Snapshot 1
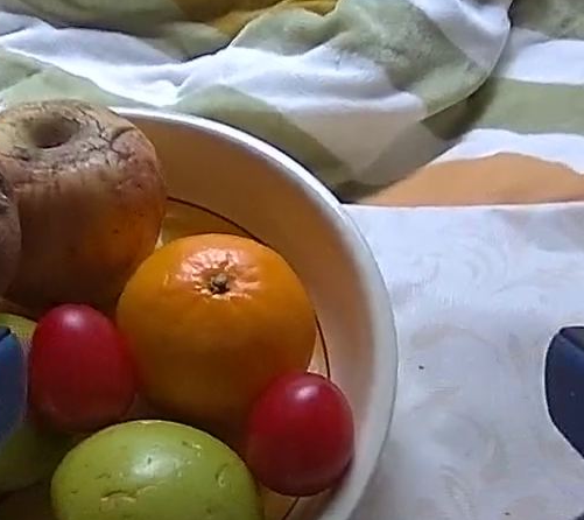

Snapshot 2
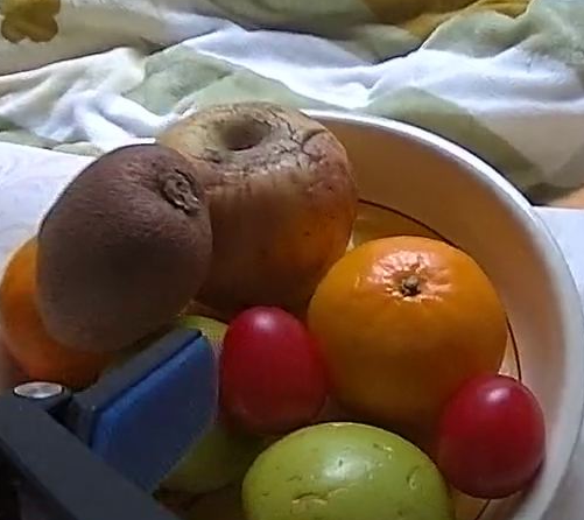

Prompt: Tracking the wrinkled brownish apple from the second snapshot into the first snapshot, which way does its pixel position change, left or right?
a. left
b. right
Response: a

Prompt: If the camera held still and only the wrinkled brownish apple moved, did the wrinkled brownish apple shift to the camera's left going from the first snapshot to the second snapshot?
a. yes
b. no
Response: b

